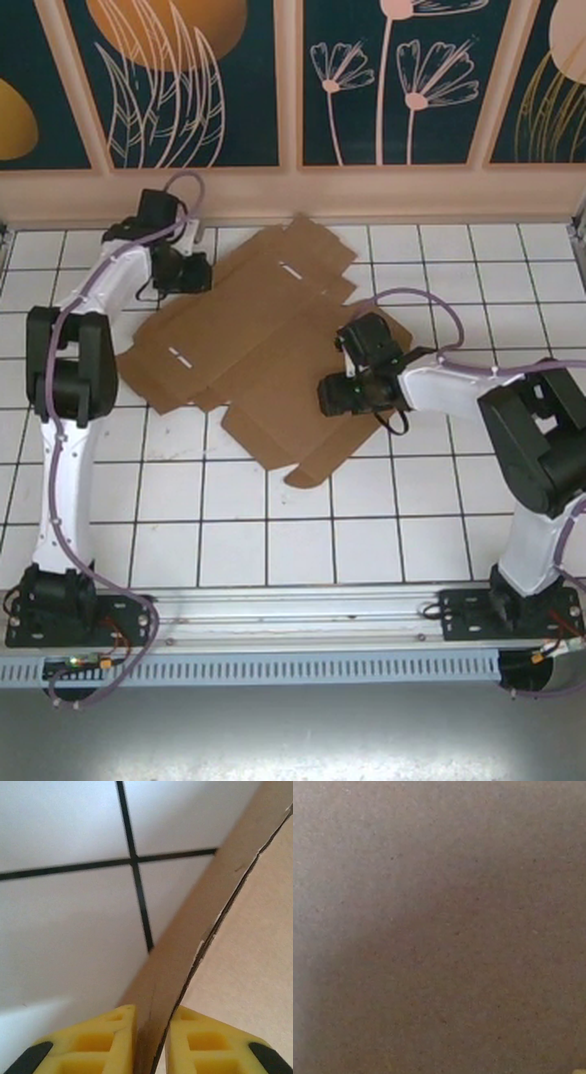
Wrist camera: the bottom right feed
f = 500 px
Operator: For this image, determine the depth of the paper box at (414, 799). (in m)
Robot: About 0.099 meters
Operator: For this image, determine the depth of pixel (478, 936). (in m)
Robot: About 0.098 meters
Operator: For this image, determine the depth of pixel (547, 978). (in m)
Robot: About 0.096 meters
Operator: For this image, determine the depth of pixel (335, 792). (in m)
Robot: About 0.101 meters
